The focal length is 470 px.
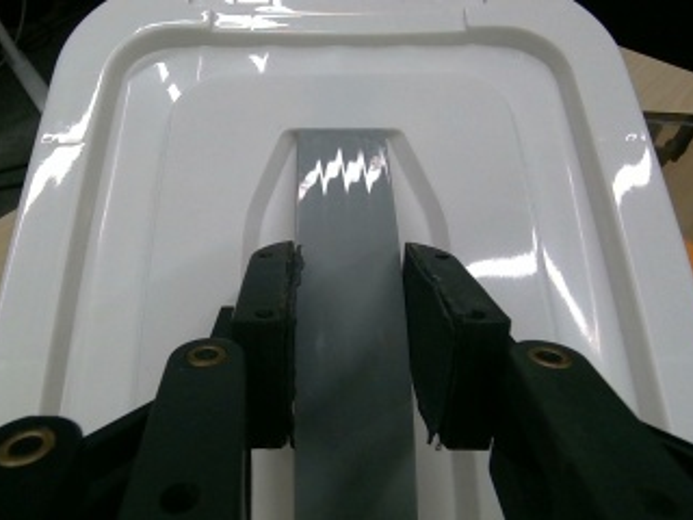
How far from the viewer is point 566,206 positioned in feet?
0.386

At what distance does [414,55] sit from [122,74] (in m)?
0.086

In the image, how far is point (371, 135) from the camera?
0.382ft

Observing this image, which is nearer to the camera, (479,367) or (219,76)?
(479,367)

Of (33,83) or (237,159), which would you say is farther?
(33,83)

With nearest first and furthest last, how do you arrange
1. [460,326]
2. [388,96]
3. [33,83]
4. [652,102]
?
[460,326] → [388,96] → [652,102] → [33,83]

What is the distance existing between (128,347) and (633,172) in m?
0.123

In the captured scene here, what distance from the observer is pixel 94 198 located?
0.107m

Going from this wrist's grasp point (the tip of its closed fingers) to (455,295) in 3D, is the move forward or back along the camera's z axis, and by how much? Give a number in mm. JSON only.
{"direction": "back", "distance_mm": 35}

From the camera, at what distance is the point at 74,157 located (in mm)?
107

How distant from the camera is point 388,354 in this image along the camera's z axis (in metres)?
0.091

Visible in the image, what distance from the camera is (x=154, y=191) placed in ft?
0.364

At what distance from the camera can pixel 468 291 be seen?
80 millimetres

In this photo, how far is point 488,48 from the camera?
14.8 centimetres

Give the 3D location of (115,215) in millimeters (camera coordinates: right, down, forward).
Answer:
(-55, -10, 107)

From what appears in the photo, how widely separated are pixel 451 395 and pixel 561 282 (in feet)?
0.156

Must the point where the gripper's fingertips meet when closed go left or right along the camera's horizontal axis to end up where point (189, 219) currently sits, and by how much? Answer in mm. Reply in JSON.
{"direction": "left", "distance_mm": 38}

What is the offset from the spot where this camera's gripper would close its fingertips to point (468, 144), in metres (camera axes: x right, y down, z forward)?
(0.031, -0.037, 0.012)

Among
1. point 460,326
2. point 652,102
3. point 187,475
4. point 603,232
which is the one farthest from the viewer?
point 652,102

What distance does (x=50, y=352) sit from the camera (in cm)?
8.7

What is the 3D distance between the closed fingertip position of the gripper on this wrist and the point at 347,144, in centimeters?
3.4

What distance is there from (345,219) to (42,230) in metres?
0.066

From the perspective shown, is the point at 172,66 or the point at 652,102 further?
the point at 652,102

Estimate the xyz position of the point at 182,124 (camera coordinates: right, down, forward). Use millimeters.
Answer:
(-44, -37, 123)

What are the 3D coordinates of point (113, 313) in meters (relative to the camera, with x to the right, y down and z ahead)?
(-0.049, 0.011, 0.095)
